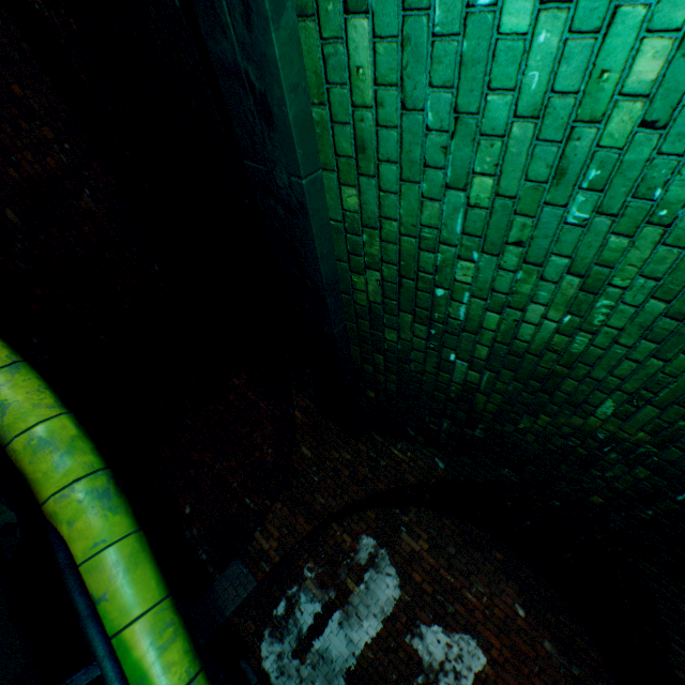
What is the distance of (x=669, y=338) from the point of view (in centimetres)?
154

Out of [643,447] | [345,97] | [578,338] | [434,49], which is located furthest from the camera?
[643,447]

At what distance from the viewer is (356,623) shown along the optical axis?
168 inches

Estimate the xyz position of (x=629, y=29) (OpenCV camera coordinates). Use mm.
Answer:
(845, -920, 1007)

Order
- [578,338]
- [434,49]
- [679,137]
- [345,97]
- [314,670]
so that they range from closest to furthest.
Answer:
1. [679,137]
2. [434,49]
3. [345,97]
4. [578,338]
5. [314,670]

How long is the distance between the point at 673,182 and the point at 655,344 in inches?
30.0

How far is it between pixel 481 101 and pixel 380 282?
1169 mm

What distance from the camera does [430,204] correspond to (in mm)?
1739

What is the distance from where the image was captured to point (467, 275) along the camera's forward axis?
1.94 meters

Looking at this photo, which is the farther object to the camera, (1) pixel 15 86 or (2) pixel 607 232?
(1) pixel 15 86

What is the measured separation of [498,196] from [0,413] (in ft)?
10.8

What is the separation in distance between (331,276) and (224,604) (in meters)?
4.51

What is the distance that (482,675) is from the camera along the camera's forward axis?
12.6 feet

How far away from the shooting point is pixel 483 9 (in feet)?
3.73

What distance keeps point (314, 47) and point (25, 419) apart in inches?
112

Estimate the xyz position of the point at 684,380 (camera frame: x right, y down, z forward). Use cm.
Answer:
(161, 18, 161)

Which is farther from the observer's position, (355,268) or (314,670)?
(314,670)

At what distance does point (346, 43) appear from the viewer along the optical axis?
1408 millimetres

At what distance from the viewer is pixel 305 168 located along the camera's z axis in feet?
6.00

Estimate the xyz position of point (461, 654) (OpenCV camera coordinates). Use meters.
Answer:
(1.39, 3.62, 3.98)

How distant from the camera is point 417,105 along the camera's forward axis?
4.73 feet

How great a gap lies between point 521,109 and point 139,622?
3.29 metres

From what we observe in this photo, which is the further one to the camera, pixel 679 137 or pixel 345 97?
pixel 345 97
